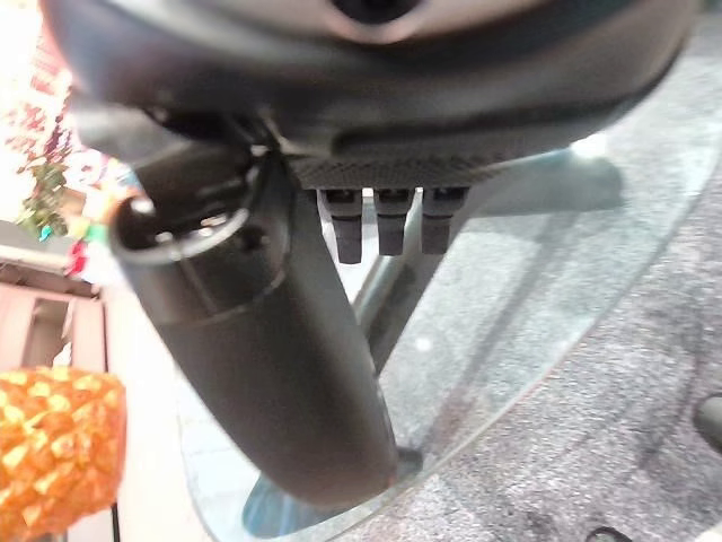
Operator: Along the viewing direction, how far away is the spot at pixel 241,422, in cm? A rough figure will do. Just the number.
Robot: 7
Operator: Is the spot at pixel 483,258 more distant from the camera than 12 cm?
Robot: Yes.
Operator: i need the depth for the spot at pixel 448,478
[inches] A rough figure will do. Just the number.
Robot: 24
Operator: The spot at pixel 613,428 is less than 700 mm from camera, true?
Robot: Yes.
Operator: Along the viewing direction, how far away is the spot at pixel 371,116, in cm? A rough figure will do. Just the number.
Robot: 5
